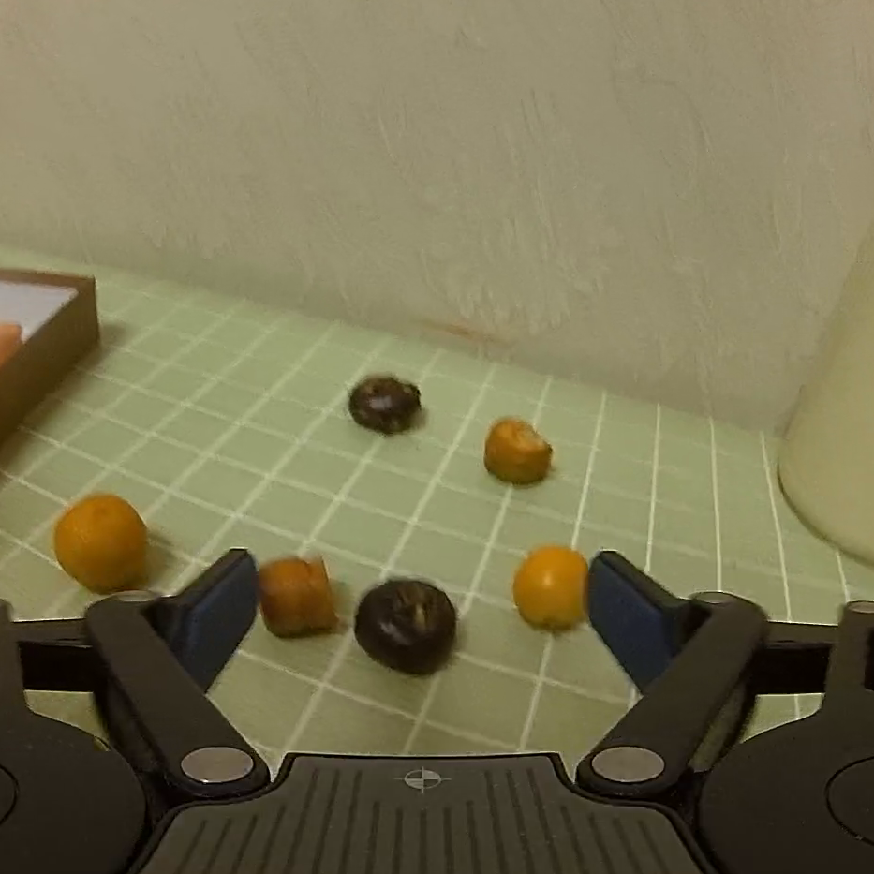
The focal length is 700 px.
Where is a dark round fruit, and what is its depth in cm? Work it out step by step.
Position in the image: (405, 620)
Edges: (357, 608), (454, 640)
Size in pixels = √((454 - 357)² + (640 - 608)²) = 102 px
Real size ≈ 3.9 cm
Depth = focal length × real size / size in pixels = 700 × 3.9 / 102 = 26.8 cm
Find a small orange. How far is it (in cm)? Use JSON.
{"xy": [97, 535], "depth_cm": 25.1}
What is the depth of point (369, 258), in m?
0.503
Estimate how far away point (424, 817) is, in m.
0.052
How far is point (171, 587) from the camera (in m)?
0.272
